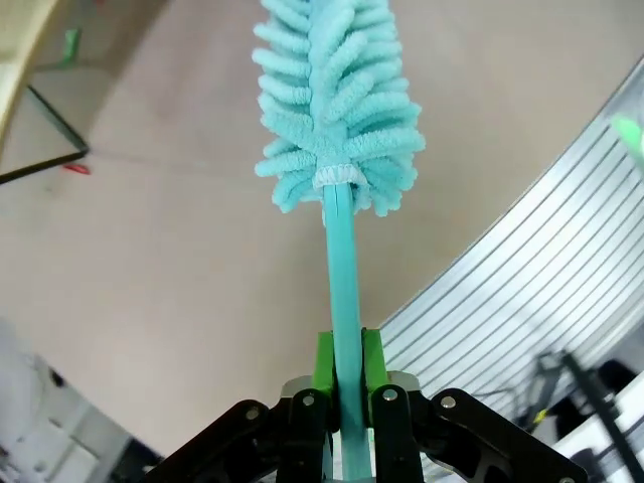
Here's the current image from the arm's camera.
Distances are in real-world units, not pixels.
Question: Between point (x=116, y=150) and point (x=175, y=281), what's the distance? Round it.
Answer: Approx. 17 centimetres

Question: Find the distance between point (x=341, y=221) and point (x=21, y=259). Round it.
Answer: Approx. 56 centimetres

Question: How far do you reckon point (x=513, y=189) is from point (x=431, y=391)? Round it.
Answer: Approx. 43 centimetres

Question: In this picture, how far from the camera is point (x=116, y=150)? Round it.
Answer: Approx. 36 centimetres

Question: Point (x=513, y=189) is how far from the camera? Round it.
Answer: Approx. 34 centimetres

